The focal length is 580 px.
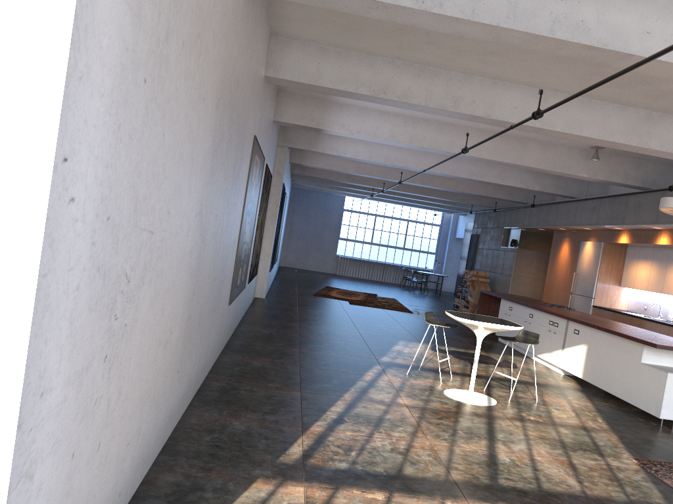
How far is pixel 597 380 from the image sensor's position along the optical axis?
27.2ft

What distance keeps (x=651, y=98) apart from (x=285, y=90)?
18.7ft

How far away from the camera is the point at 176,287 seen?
359 cm

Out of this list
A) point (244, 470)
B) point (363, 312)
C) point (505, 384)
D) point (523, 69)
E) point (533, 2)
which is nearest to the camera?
point (244, 470)

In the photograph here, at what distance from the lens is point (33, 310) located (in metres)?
1.59

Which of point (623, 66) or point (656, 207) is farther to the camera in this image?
point (656, 207)

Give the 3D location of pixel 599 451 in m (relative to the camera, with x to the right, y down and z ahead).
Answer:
(2.25, 1.77, 5.50)

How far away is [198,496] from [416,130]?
8206 mm

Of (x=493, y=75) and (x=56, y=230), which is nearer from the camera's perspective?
(x=56, y=230)

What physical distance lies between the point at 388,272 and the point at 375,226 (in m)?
2.22

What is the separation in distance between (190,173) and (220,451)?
6.41 ft

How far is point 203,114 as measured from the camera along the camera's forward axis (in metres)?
3.59

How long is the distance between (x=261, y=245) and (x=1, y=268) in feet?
36.9

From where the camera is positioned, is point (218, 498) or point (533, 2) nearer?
point (218, 498)

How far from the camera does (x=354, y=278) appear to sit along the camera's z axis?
2549 centimetres

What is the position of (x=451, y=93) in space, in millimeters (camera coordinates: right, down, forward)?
(1166, -2212, 7509)

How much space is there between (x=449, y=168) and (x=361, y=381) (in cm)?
784

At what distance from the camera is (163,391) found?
3694 mm

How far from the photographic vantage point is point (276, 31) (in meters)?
7.06

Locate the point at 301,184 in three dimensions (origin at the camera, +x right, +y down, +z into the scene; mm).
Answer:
(-2298, -3126, 22527)

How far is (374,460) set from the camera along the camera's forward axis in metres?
4.37

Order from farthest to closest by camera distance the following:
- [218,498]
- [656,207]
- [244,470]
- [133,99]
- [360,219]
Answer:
[360,219] > [656,207] > [244,470] > [218,498] > [133,99]

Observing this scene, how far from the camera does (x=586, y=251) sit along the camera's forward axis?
521 inches
